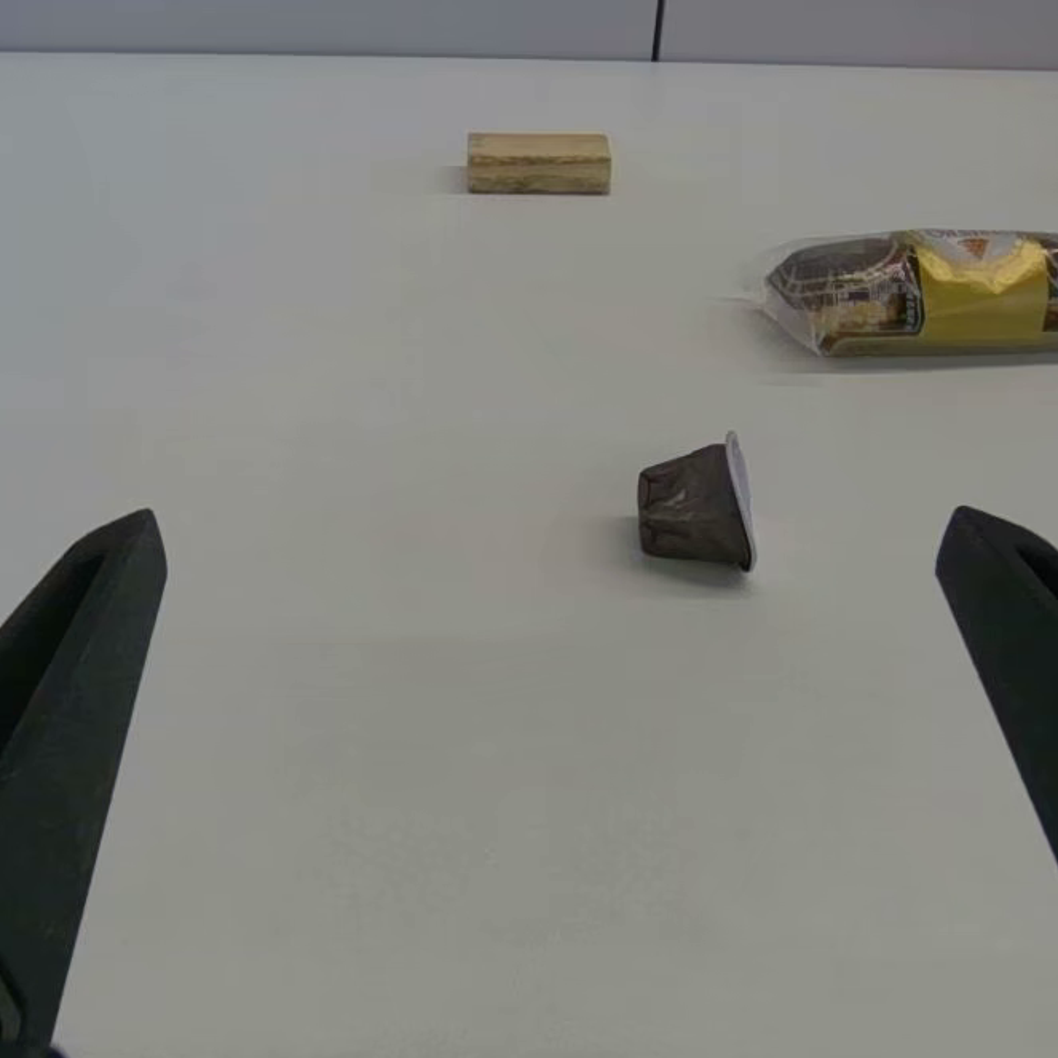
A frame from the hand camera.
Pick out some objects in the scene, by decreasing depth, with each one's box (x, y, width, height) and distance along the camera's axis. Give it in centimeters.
1. wooden block: [466, 132, 145, 63], 42.3 cm
2. brown coffee capsule: [637, 432, 118, 139], 25.3 cm

